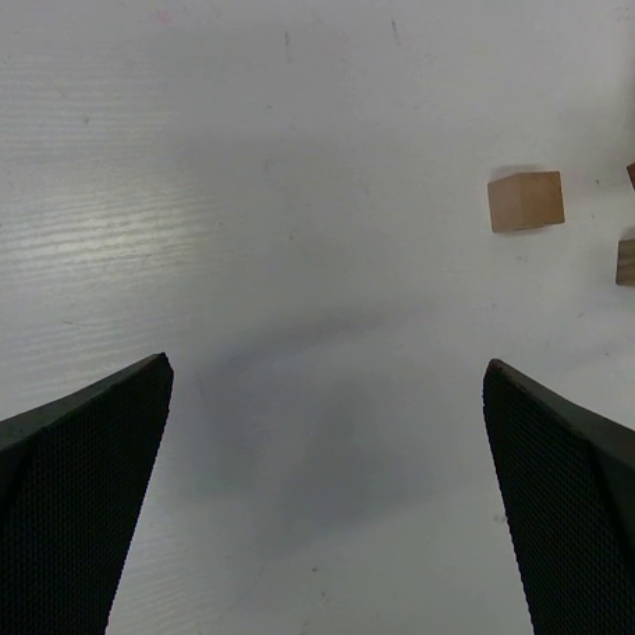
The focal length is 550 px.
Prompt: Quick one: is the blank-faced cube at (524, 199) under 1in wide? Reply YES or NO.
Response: NO

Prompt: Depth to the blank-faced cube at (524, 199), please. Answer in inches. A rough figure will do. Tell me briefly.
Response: It's 12in away.

